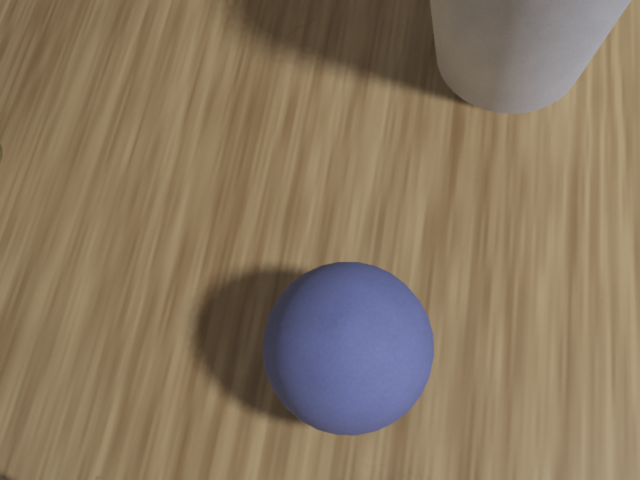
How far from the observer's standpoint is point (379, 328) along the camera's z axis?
20.4 centimetres

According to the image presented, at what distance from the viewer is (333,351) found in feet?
0.663

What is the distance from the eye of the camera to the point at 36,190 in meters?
0.299

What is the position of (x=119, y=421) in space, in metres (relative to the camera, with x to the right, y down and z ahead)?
(-0.074, 0.067, 0.256)

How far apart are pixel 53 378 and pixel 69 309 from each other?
1.09 inches

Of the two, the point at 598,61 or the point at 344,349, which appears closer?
the point at 344,349

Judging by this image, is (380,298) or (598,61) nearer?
(380,298)

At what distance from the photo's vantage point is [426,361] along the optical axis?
21.5 centimetres

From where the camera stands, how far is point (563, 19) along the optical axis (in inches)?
8.91

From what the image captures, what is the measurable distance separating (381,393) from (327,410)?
0.017m

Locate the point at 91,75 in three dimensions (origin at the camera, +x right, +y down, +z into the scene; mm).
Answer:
(-106, -77, 321)

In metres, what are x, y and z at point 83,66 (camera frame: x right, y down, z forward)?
(-0.111, -0.081, 0.324)

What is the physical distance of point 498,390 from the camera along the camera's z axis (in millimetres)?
248

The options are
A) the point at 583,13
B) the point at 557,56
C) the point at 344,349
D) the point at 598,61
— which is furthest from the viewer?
the point at 598,61

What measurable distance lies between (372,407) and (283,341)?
1.31 inches

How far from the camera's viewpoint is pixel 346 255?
0.898 ft

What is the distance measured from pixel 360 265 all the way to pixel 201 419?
0.086m

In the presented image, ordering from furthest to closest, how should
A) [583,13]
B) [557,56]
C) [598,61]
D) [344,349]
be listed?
[598,61], [557,56], [583,13], [344,349]

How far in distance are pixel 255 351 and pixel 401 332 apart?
7.4 centimetres

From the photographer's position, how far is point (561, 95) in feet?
0.950

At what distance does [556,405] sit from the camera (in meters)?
0.244

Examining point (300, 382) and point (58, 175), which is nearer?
point (300, 382)
